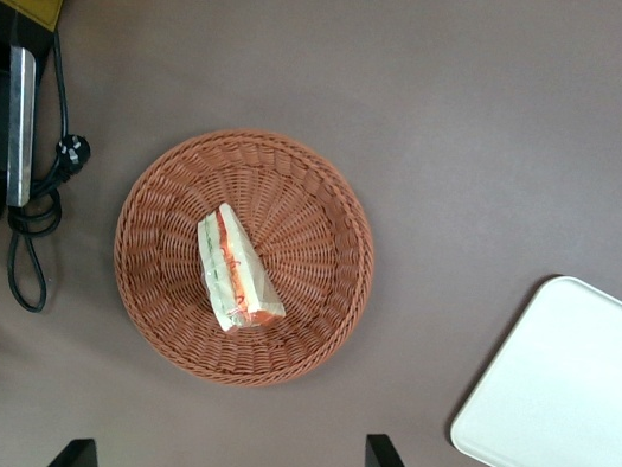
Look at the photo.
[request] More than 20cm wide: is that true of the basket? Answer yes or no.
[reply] Yes.
